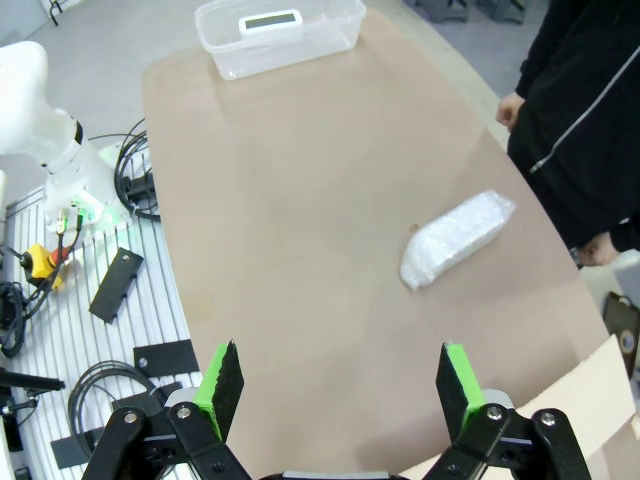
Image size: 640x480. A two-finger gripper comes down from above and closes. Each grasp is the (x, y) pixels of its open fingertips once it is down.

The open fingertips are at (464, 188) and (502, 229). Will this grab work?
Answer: No

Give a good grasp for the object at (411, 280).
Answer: [[446, 207], [476, 258]]

